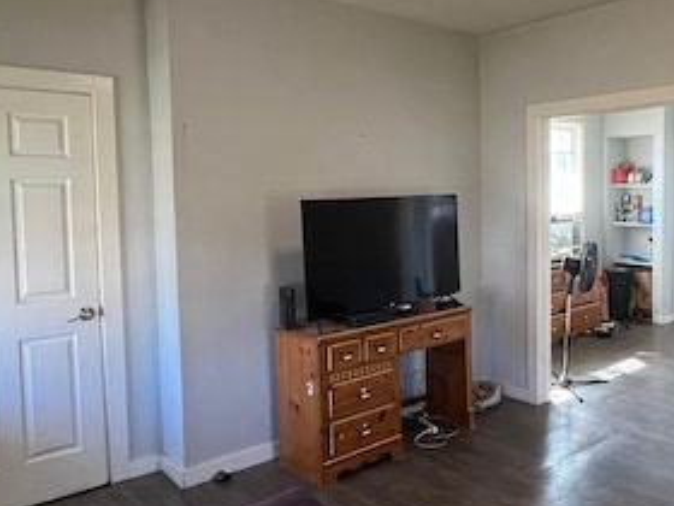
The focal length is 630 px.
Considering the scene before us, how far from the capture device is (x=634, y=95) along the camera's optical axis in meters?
3.43

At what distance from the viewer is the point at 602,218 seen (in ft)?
23.2

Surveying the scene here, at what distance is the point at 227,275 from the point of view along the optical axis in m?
3.65

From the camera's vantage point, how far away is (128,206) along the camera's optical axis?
3.65 meters

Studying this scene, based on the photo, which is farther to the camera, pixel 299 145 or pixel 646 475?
pixel 299 145

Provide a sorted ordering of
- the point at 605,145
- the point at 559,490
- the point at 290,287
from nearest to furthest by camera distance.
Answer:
the point at 559,490 < the point at 290,287 < the point at 605,145

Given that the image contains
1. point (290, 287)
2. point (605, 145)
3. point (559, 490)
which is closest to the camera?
point (559, 490)

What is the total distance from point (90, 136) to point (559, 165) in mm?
4992

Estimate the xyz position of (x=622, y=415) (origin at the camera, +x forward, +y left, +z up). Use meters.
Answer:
(4.03, -1.95, -1.11)

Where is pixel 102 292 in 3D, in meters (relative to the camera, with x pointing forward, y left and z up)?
(3.61, 1.14, -0.20)

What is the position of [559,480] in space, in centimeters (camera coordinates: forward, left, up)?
(321, -119, -120)

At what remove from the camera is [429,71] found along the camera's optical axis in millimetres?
4284

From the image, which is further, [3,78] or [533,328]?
[533,328]

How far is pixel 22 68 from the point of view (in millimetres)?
3344

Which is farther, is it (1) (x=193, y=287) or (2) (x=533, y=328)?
(2) (x=533, y=328)

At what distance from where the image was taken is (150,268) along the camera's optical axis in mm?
3745

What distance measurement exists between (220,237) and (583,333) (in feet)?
14.2

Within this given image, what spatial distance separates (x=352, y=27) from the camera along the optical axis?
3.96 m

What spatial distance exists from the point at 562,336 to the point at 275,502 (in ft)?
16.7

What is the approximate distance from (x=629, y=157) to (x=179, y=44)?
18.6 ft

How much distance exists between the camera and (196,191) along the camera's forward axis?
139 inches

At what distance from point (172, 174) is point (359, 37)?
1.45 meters

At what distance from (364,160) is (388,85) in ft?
1.73
